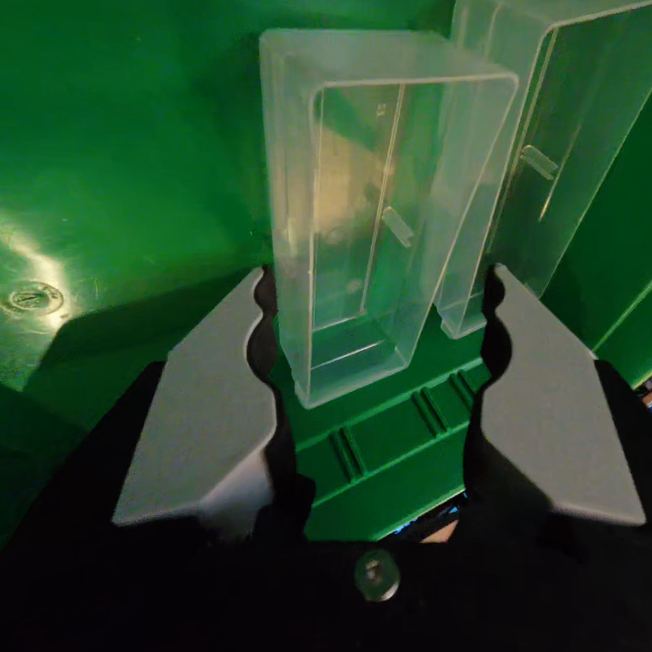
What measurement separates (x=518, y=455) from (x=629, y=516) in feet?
0.057

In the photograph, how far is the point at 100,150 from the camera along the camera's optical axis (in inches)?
4.36

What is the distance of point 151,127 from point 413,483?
173 millimetres

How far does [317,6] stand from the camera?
0.098 meters

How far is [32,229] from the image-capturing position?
0.123 metres

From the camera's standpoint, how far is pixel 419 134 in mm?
127

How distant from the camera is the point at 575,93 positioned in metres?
0.126

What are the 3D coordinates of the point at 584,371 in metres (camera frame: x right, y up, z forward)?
(0.058, -0.010, 0.080)

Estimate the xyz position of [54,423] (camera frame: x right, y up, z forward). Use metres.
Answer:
(-0.114, -0.041, 0.192)

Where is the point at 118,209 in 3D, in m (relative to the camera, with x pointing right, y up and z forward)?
(-0.060, 0.035, 0.126)

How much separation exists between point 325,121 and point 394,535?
1399 mm

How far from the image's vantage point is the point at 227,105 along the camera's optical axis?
0.365 feet

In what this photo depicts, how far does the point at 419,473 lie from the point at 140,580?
15.2 cm

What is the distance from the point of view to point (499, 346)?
0.313 feet

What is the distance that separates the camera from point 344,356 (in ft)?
0.641

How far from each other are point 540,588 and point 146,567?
0.052 m

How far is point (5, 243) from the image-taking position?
123 mm
